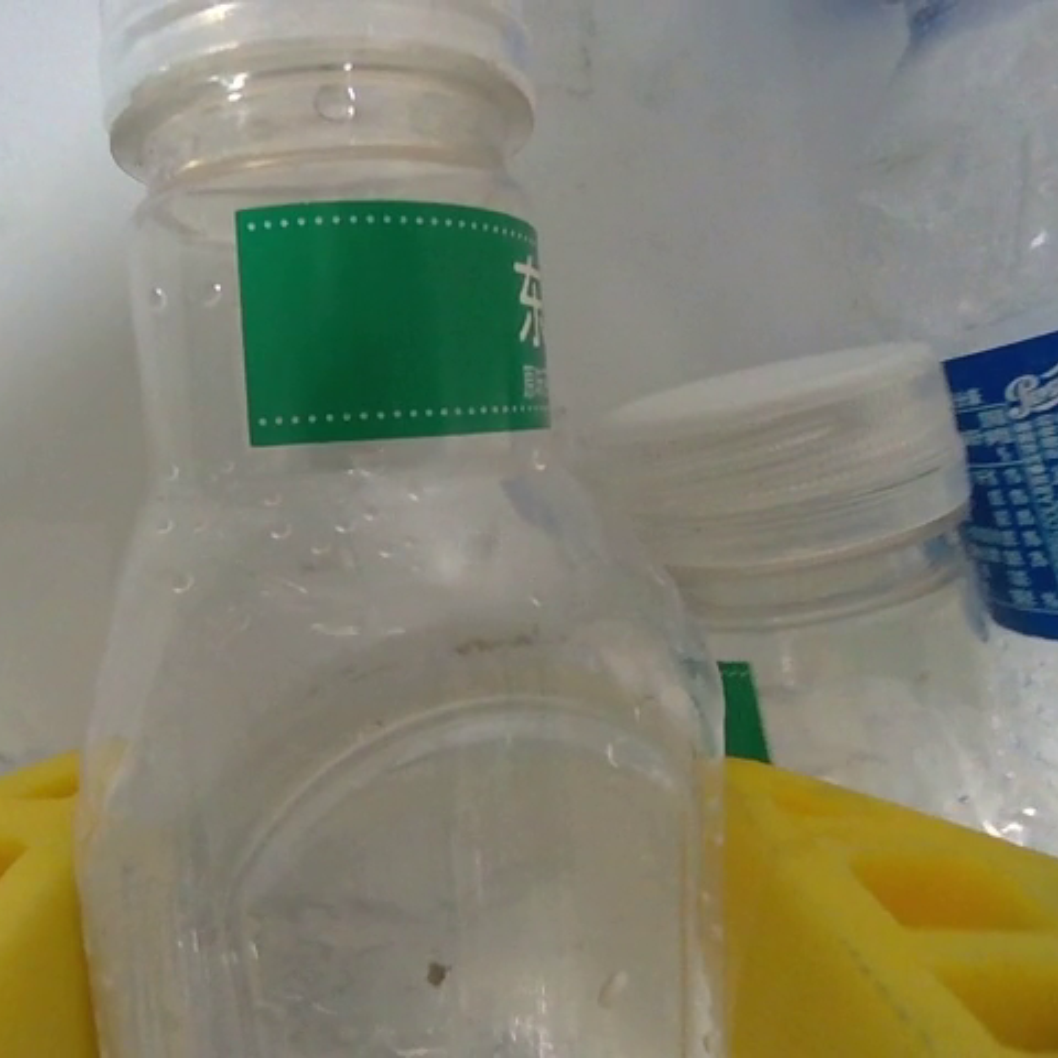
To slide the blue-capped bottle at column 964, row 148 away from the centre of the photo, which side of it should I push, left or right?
left
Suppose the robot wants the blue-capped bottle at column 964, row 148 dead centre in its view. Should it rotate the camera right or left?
right
